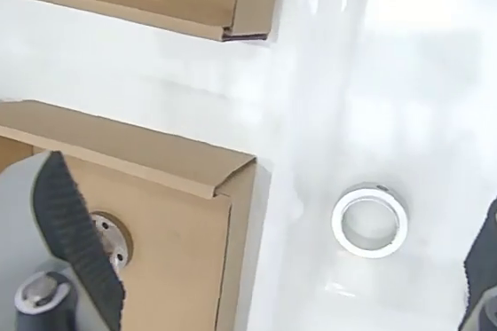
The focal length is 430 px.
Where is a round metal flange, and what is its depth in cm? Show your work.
Position in the image: (383, 233)
Edges: (331, 221), (407, 221)
Apparent size = 407 - 331 = 76 px
True size ~ 4.9 cm
Depth = focal length * true size / apparent size = 430 * 4.9 / 76 = 27.7 cm
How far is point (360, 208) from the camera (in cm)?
28.9
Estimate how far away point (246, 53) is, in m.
0.28
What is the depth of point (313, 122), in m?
0.28
